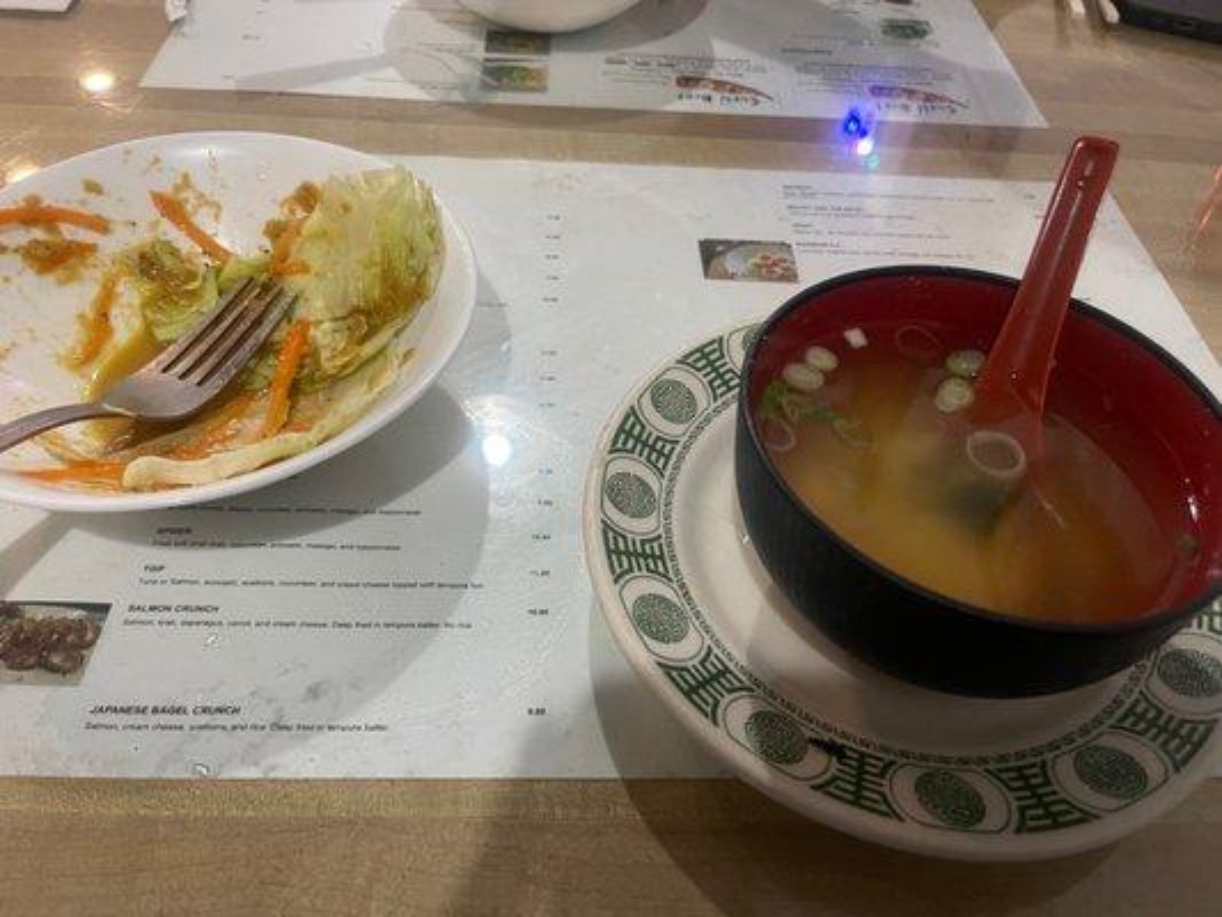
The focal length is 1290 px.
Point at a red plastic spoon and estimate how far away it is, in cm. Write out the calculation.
Position in the image: (1044, 299)
Edge pixels: (1003, 422), (1097, 138)
Size in the image = √((1097 − 1003)² + (422 − 138)²) = 299 px
Actual size ≈ 7.5 cm
Depth = focal length × actual size ÷ size in the image = 1290 × 7.5 ÷ 299 = 32.4 cm
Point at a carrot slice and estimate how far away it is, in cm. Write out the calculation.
Position in the image: (285, 377)
Edge pixels: (267, 436), (303, 319)
Size in the image = √((303 − 267)² + (436 − 319)²) = 122 px
Actual size ≈ 3.7 cm
Depth = focal length × actual size ÷ size in the image = 1290 × 3.7 ÷ 122 = 39.1 cm
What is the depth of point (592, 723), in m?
0.324
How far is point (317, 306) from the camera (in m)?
0.410
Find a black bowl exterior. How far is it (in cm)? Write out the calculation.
Position in the image: (913, 610)
Edge pixels: (734, 450), (1106, 675)
Size in the image = √((1106 − 734)² + (675 − 450)²) = 435 px
Actual size ≈ 9.2 cm
Depth = focal length × actual size ÷ size in the image = 1290 × 9.2 ÷ 435 = 27.3 cm
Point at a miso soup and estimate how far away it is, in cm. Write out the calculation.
Position in the image: (968, 482)
Edge pixels: (766, 386), (1179, 583)
Size in the image = √((1179 − 766)² + (583 − 386)²) = 458 px
Actual size ≈ 11.5 cm
Depth = focal length × actual size ÷ size in the image = 1290 × 11.5 ÷ 458 = 32.4 cm
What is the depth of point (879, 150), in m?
0.532
